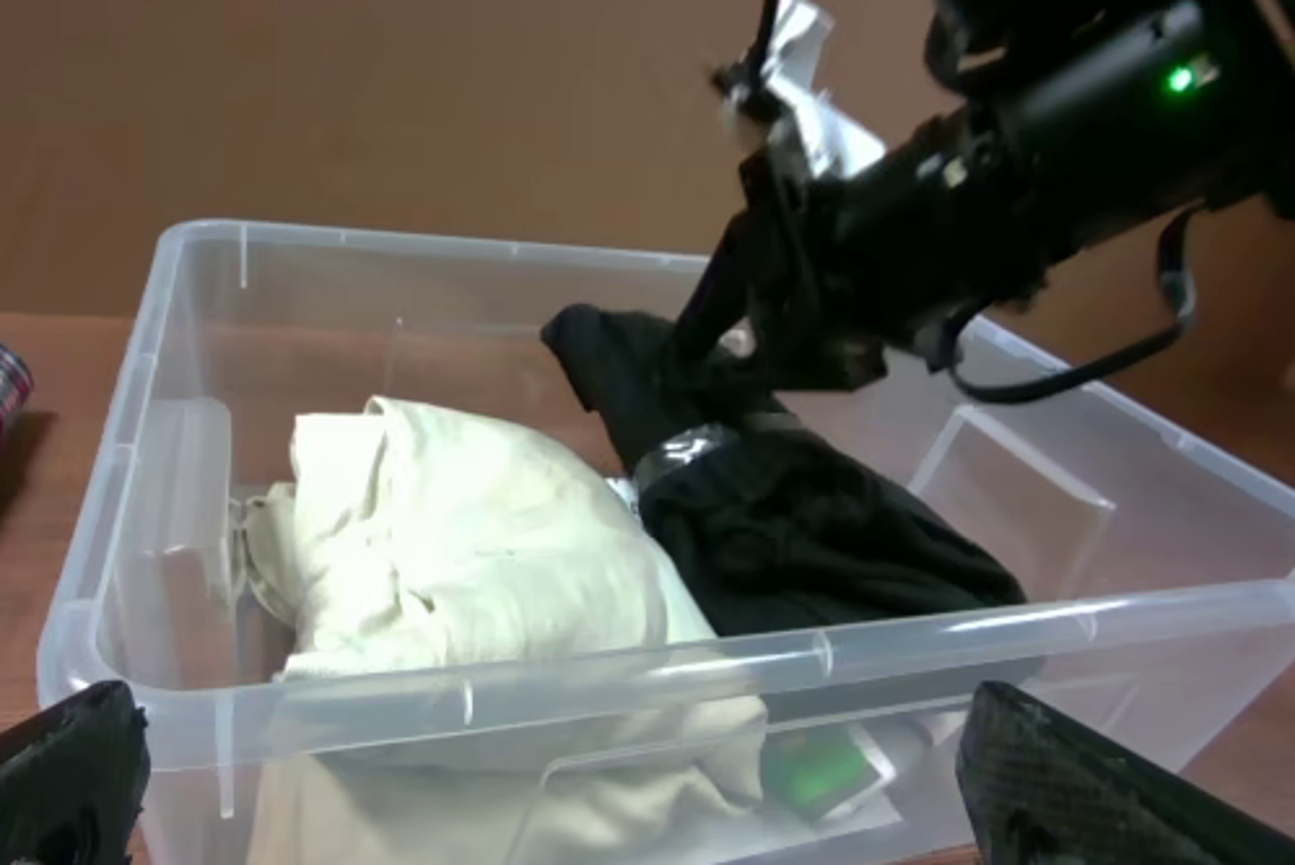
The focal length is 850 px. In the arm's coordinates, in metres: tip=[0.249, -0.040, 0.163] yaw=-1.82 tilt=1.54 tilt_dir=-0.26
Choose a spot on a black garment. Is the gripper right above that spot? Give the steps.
Black garment: pixel (818, 518)
Going straight down, the gripper lands: below the picture
Error right in the picture ≈ 0.106 m
Error up in the picture ≈ 0.177 m
Picture right, in the arm's axes = (cos(yaw), sin(yaw)) = (cos(-1.82), sin(-1.82)) = (-0.247, -0.969)
Picture up, in the arm's axes = (-sin(yaw), cos(yaw)) = (0.969, -0.247)
Move = error right * picture right + error up * picture up = 0.106 * (-0.247, -0.969) + 0.177 * (0.969, -0.247) = (0.145, -0.146) m
Target = tip + move = (0.249, -0.040) + (0.145, -0.146) = (0.394, -0.186) m
Distance to move = sqrt(0.145^2 + (-0.146)^2) = 0.206 m
Lined up (within 0.02 m)? 0.206 >= 0.02, so no
